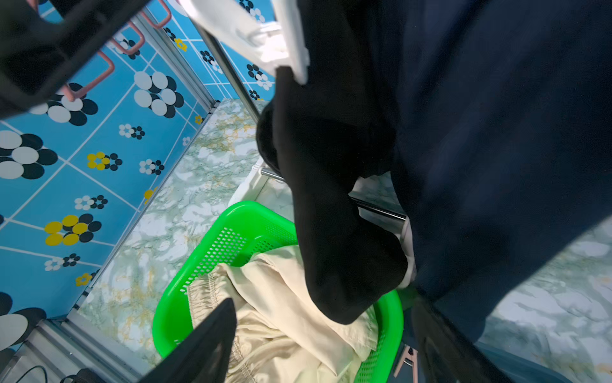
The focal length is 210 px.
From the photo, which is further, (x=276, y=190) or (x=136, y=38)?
(x=136, y=38)

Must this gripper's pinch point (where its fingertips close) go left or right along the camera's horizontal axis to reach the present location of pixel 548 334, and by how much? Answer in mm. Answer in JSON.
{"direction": "right", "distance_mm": 347}

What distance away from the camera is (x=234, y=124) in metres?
0.72

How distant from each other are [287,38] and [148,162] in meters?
0.81

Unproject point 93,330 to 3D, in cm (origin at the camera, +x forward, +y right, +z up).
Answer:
(48.5, -51.0, -30.3)

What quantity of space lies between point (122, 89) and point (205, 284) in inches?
23.06

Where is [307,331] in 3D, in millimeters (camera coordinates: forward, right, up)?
(303, -15, -191)

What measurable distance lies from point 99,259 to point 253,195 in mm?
498

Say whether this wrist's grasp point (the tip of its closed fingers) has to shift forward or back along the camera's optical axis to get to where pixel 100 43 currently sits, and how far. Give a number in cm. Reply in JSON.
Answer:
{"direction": "back", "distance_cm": 2.0}

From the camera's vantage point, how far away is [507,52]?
94mm

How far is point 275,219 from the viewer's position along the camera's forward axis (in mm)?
406

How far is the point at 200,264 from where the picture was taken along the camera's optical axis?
16.31 inches

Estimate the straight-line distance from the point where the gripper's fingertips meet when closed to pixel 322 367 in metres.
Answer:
0.28

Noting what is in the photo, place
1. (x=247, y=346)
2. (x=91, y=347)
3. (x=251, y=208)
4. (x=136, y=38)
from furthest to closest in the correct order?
(x=136, y=38) > (x=91, y=347) > (x=251, y=208) > (x=247, y=346)

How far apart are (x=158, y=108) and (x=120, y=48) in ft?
0.54

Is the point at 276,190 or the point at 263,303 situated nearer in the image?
the point at 263,303

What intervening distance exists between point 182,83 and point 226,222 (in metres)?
0.59

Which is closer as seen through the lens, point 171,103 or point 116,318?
point 116,318

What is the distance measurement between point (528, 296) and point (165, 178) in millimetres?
977

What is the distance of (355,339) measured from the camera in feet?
1.00

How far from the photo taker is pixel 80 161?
1.800ft

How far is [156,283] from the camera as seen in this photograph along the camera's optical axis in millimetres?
504

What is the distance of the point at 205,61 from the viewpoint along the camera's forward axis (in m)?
0.69

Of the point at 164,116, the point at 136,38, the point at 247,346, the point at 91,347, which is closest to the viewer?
the point at 247,346

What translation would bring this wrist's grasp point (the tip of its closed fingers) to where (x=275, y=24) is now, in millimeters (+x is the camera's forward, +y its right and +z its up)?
(-16, -16, 107)

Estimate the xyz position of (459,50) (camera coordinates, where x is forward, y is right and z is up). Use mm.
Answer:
(116, 76, 69)

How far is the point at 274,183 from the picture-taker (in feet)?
1.88
